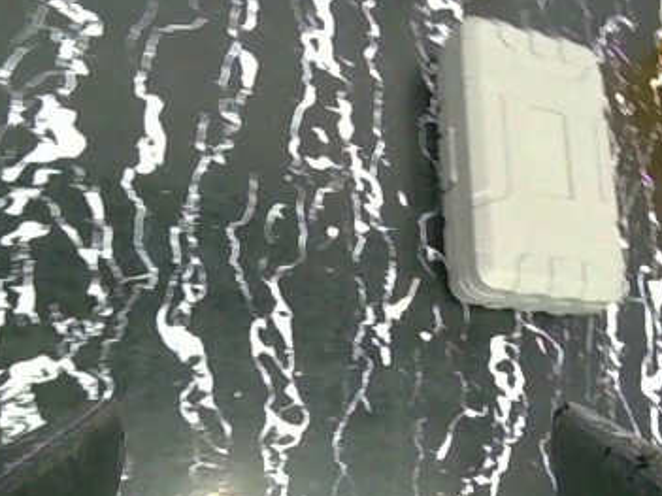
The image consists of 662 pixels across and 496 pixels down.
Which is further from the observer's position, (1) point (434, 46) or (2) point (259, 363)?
(1) point (434, 46)

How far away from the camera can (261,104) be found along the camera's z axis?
0.489 metres

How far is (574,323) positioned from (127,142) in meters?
0.329

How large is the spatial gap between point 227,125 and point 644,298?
336 mm

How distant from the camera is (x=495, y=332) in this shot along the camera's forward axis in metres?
0.498

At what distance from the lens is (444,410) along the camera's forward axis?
0.465 m

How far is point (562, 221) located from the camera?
1.594ft

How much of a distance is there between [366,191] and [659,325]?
0.253 m

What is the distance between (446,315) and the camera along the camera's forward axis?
0.489 metres

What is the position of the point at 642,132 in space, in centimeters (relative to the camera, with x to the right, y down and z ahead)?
(25.7, -9.4, 61.3)

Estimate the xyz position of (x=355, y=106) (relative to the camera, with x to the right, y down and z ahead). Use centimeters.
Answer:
(1.7, -9.6, 51.6)

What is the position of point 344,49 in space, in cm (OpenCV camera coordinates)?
(0.9, -13.7, 52.7)

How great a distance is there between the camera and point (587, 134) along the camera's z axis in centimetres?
51.9

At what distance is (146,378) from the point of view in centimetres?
40.6

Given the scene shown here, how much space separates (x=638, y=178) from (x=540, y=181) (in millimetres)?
152

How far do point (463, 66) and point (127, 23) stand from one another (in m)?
0.219

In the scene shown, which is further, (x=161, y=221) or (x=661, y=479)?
(x=161, y=221)

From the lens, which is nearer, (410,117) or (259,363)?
(259,363)

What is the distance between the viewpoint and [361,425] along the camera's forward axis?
44.2 cm

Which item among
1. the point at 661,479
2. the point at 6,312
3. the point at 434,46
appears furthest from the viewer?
the point at 434,46

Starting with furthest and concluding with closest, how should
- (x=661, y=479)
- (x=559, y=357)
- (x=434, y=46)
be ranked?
(x=434, y=46), (x=559, y=357), (x=661, y=479)

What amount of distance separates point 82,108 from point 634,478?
1.341 feet

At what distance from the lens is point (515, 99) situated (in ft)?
1.654
